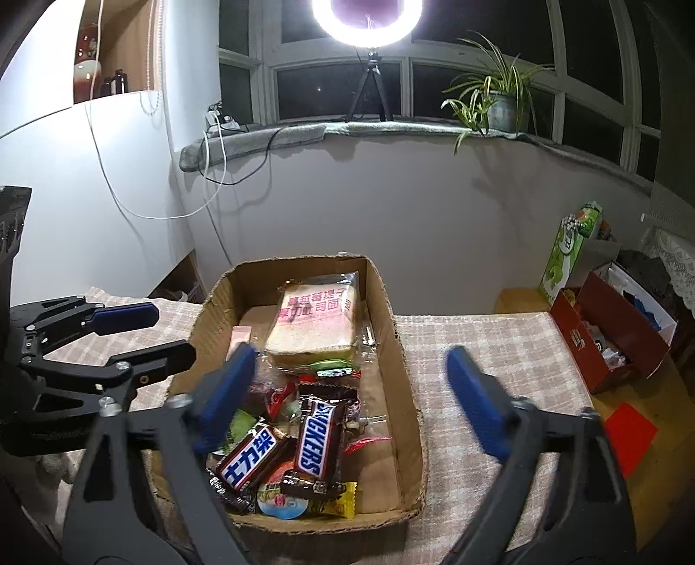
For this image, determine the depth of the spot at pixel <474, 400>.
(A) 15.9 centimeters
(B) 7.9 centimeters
(B) 7.9 centimeters
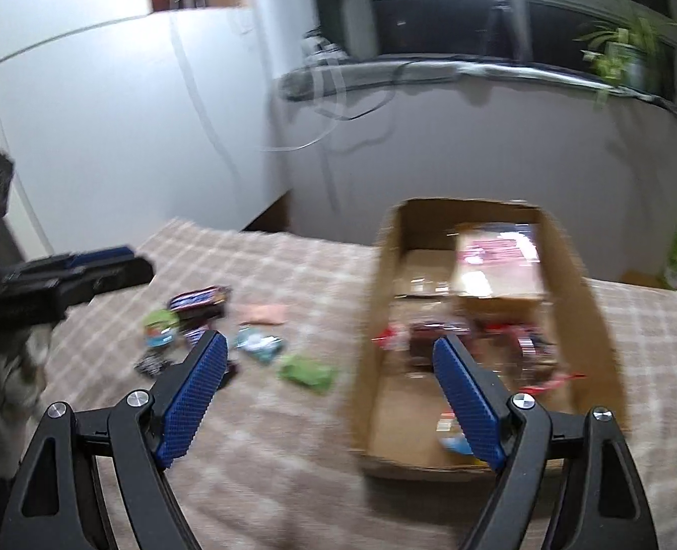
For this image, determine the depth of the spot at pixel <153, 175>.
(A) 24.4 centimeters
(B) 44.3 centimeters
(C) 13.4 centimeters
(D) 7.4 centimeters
(B) 44.3 centimeters
